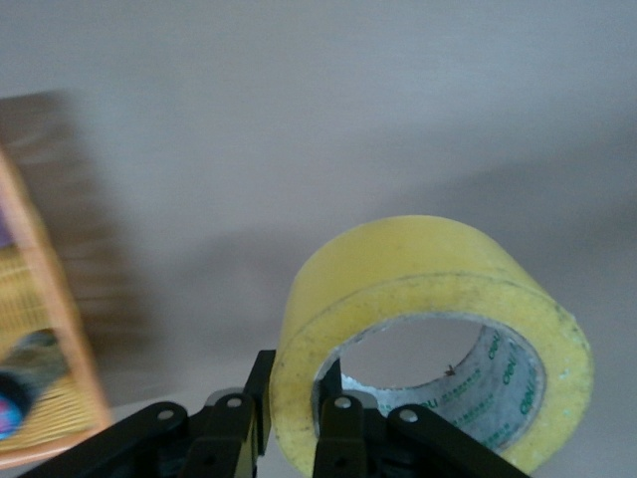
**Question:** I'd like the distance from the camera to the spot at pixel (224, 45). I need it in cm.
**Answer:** 30.6 cm

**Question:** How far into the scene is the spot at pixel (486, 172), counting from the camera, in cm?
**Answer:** 35.9 cm

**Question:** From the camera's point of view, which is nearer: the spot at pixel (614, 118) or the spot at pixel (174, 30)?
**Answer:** the spot at pixel (174, 30)

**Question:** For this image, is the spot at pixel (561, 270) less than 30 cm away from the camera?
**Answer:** no

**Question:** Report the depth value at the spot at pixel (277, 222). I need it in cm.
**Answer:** 34.6 cm

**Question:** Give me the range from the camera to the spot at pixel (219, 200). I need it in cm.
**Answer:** 33.5 cm

